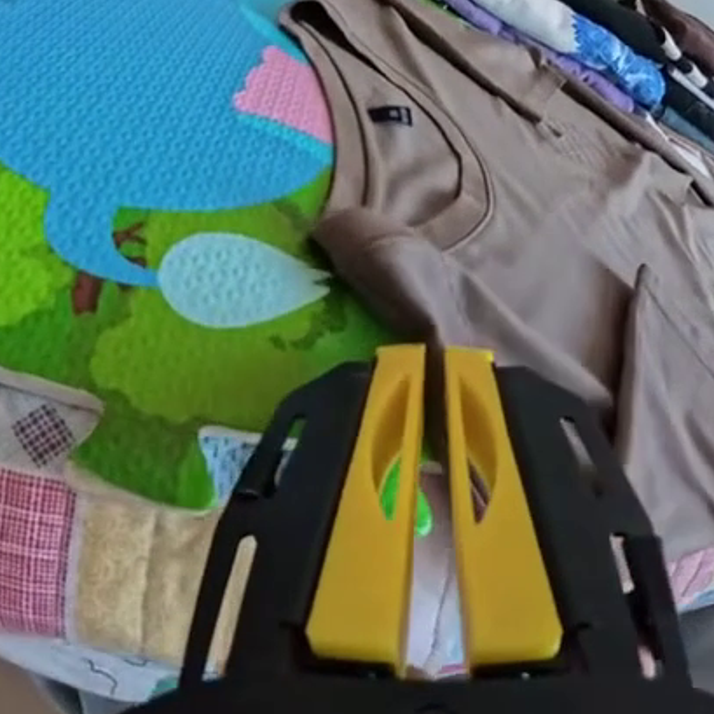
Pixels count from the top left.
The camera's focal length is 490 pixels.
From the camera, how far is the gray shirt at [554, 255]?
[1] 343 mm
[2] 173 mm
[1]
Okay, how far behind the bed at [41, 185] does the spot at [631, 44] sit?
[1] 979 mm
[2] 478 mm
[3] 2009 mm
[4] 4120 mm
[2]
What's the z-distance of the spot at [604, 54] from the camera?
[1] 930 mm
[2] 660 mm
[2]
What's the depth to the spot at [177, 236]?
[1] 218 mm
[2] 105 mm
[1]
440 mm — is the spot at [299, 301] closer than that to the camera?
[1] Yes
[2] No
[1]
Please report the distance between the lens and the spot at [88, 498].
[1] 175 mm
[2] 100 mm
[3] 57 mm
[1]
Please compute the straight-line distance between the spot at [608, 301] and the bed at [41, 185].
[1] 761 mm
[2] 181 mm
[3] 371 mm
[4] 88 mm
[3]
